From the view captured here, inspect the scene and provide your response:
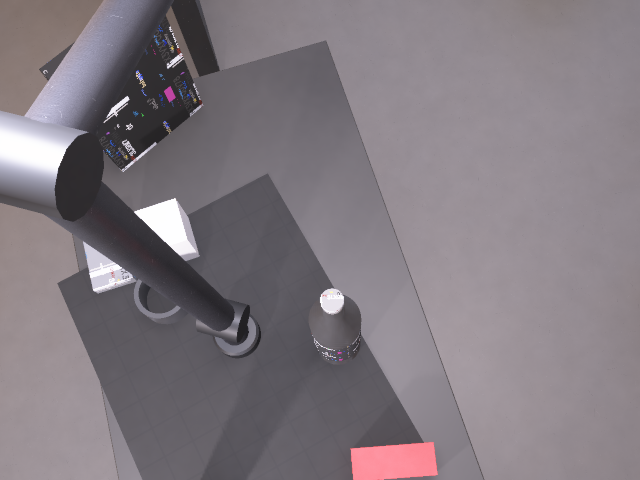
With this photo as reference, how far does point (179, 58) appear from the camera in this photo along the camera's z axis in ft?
3.79

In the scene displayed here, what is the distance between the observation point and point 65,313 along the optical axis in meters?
2.06

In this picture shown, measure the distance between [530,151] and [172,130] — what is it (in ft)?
4.20

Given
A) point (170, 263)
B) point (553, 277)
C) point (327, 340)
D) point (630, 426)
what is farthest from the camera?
point (553, 277)

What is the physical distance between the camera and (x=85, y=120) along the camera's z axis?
45.8 centimetres

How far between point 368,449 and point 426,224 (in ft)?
3.78

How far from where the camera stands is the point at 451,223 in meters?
2.09

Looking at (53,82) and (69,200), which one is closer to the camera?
(69,200)

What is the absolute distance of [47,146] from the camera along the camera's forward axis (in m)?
0.42

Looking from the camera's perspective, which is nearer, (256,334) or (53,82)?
(53,82)

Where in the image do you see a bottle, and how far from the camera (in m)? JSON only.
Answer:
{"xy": [336, 327], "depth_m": 0.930}

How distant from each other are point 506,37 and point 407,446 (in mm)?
1686

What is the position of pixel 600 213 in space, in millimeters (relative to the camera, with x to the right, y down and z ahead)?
(857, -81, 2076)

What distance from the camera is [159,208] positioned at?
3.753 ft

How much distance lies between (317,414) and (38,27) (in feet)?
6.34

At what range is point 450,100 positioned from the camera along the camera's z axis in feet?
7.31

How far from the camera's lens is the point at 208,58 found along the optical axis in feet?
7.03

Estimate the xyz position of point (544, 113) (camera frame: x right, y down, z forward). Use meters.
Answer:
(0.726, -0.409, 2.195)
